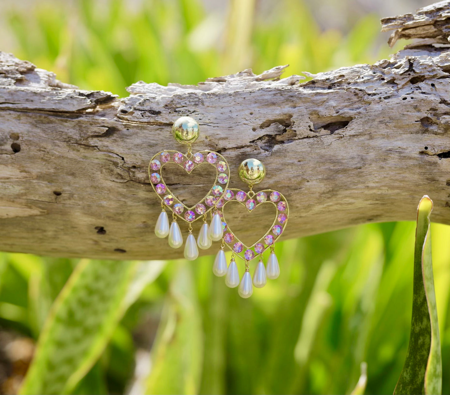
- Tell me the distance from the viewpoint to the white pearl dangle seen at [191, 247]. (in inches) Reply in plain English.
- The z-distance from the camera to the white pearl dangle seen at [191, 247] is 13.4 inches.
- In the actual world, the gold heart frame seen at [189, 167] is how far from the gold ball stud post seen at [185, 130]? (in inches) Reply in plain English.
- Going straight from the gold heart frame seen at [189, 167] to the gold ball stud post seen at [185, 130] covers 0.8 inches.
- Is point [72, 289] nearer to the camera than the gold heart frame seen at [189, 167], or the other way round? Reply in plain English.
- Checking the gold heart frame seen at [189, 167] against point [72, 289], the one with less depth is the gold heart frame seen at [189, 167].
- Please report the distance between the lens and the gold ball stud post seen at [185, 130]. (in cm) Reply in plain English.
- Measured from the camera, the gold ball stud post seen at [185, 130] is 32.0 centimeters away.
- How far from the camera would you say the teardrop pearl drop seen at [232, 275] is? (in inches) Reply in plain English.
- From where the picture was taken, the teardrop pearl drop seen at [232, 275] is about 13.6 inches away.
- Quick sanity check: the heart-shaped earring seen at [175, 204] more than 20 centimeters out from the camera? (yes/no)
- yes
